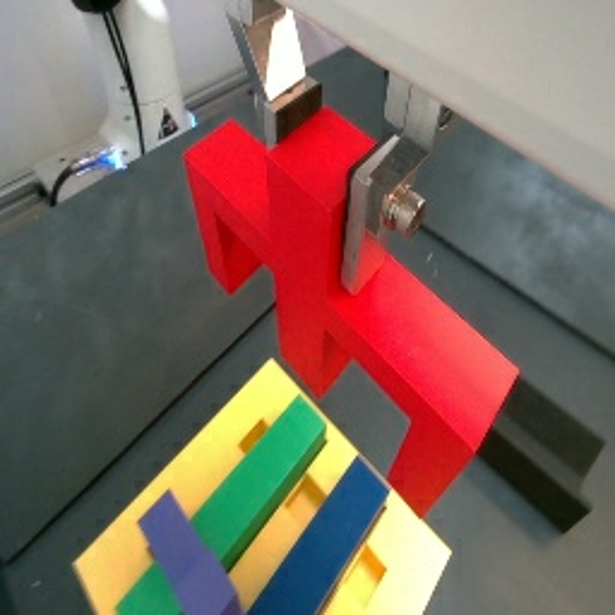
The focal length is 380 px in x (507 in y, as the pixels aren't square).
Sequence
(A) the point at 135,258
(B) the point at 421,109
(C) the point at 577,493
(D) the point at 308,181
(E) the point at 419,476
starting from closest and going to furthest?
(B) the point at 421,109
(D) the point at 308,181
(E) the point at 419,476
(C) the point at 577,493
(A) the point at 135,258

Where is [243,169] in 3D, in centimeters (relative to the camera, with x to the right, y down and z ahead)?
(-2.7, -5.0, 17.7)

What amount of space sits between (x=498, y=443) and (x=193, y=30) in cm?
95.1

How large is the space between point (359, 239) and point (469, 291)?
0.511 metres

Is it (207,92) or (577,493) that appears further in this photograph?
(207,92)

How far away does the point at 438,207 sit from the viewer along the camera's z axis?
0.630 meters

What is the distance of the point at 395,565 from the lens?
0.320 metres

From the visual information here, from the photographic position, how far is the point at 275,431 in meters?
0.352

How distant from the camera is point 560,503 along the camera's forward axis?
1.233 feet

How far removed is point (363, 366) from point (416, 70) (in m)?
0.089

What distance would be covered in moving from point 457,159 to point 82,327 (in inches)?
22.76

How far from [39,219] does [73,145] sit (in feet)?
1.571

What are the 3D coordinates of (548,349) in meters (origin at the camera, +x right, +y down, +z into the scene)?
(0.345, 0.041, 0.517)

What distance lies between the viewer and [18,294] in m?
0.370

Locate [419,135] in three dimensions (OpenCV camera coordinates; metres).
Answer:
(0.033, -0.036, 0.104)

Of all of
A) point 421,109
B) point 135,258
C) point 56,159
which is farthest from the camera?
point 56,159

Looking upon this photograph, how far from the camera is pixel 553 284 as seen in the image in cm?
54.4

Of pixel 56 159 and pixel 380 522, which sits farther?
pixel 56 159

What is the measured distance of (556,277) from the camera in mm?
543

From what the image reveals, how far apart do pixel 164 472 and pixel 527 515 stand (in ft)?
1.240

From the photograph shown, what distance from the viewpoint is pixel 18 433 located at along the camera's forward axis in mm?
363

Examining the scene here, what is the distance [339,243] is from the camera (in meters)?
0.129
